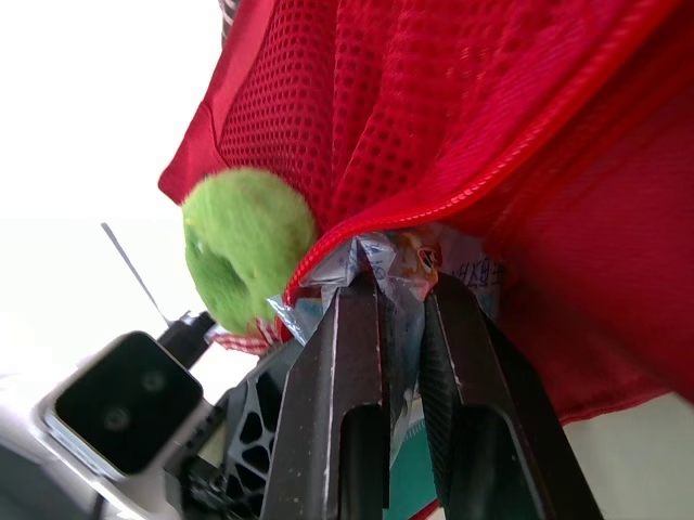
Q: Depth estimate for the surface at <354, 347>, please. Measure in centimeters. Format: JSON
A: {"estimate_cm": 6.5}
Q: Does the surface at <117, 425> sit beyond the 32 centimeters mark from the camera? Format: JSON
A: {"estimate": false}
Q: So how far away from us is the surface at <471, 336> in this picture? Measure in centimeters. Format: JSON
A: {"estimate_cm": 6.8}
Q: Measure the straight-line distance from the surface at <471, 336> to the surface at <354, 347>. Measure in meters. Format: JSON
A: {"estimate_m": 0.019}
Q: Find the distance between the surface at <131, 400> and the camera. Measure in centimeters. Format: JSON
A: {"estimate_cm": 15.8}
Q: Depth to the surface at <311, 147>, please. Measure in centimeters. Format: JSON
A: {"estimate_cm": 12.0}
